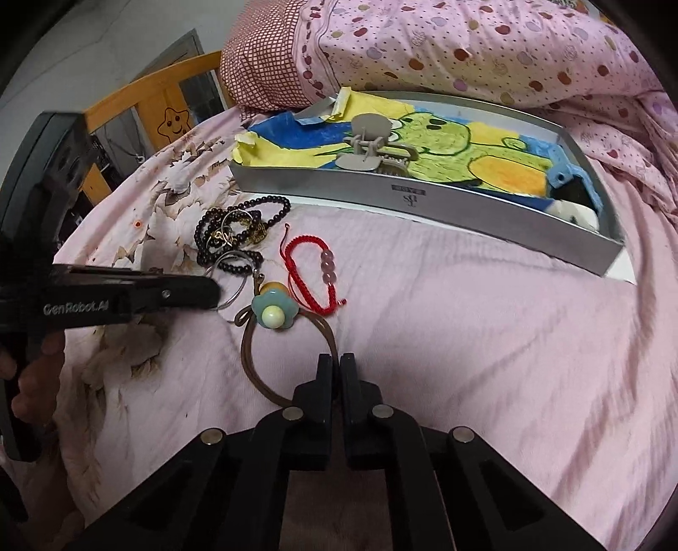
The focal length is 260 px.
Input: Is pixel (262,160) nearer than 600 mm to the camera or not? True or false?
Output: true
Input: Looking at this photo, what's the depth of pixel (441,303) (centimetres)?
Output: 12.5
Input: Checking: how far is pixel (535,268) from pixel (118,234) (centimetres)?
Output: 43.6
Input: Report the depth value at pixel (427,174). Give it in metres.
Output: 0.199
